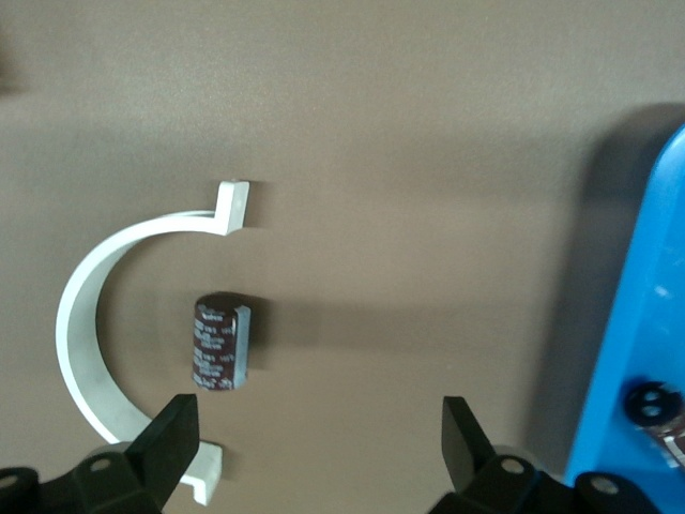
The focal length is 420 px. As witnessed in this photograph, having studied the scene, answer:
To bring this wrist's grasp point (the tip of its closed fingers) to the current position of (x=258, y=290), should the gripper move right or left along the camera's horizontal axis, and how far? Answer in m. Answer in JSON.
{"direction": "left", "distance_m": 0.039}

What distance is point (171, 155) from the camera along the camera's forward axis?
21.4 cm

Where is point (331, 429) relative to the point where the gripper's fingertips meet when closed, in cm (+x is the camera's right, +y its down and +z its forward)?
(0.1, 4.3, 9.5)

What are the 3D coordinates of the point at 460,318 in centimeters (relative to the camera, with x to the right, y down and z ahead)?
(6.4, 3.2, 23.2)

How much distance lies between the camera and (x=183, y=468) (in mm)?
139

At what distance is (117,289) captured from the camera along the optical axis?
238mm

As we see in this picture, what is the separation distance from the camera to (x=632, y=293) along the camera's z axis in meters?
0.19

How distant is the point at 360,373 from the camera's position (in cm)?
24.6

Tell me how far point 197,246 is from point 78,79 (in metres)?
0.10

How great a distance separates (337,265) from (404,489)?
16.0 centimetres

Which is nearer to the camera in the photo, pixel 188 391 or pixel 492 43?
pixel 492 43

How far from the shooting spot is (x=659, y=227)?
0.18m

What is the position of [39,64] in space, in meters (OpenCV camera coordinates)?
(-0.152, -0.097, 0.204)

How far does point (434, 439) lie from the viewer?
258 millimetres

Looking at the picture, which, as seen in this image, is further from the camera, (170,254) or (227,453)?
(227,453)

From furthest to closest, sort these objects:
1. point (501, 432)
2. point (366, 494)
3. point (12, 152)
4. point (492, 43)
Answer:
point (366, 494), point (501, 432), point (12, 152), point (492, 43)

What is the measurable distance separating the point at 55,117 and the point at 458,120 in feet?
0.67

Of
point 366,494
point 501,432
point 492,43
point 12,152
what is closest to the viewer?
point 492,43

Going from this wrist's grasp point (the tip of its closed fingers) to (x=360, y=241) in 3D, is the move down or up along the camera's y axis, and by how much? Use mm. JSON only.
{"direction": "up", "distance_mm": 73}

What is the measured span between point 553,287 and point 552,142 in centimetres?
7.6

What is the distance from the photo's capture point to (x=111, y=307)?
0.24 metres

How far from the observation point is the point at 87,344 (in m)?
0.24

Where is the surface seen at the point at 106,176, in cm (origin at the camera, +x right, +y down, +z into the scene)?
(-12.7, -4.5, 21.9)

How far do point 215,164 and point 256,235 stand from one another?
1.65 inches

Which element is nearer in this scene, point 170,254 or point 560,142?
point 560,142

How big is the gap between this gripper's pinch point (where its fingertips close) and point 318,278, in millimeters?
84

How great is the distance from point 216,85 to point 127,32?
1.88 inches
